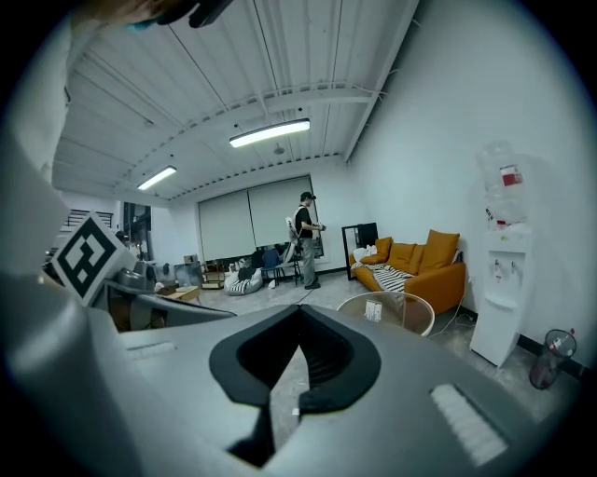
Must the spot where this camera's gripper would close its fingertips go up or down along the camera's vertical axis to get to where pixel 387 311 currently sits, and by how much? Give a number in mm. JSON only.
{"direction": "down", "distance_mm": 547}

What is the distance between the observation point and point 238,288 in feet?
8.53

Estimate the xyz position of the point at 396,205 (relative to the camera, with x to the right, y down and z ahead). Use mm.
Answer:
(1345, -423, 1712)

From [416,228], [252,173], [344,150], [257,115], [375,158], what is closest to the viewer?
[416,228]

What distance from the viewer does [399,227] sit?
1.73 metres

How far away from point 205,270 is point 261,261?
5.913 feet

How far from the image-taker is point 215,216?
3687mm

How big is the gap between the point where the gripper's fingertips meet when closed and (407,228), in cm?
202.0

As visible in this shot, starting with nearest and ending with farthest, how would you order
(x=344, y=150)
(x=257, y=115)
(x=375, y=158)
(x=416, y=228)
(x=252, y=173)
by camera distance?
(x=416, y=228) → (x=257, y=115) → (x=375, y=158) → (x=344, y=150) → (x=252, y=173)

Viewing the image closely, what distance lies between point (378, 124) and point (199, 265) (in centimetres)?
508.2

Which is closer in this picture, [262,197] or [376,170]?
[376,170]

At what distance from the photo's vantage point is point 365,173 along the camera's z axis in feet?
8.23

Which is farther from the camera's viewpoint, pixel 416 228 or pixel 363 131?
pixel 363 131

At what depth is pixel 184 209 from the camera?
3.60m

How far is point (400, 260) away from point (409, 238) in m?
0.34

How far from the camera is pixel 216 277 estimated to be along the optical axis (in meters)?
3.30

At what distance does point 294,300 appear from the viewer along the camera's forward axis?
2055 millimetres

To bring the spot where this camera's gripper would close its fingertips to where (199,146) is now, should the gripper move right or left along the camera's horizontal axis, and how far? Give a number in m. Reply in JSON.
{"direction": "left", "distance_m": 1.739}

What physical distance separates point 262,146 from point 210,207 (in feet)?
8.12

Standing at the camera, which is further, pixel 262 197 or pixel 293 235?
pixel 262 197

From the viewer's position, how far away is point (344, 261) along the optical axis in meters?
3.17

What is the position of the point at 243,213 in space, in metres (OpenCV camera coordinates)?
(-1.503, -0.592, 3.605)

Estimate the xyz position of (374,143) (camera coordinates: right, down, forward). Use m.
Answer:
(1.206, -1.491, 1.889)

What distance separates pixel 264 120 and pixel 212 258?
11.983 ft

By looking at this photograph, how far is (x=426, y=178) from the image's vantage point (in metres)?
1.07

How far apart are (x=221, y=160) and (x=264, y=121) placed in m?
1.37

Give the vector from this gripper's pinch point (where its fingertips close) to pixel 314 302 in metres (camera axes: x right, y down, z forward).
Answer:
(0.219, 0.902, 1.796)
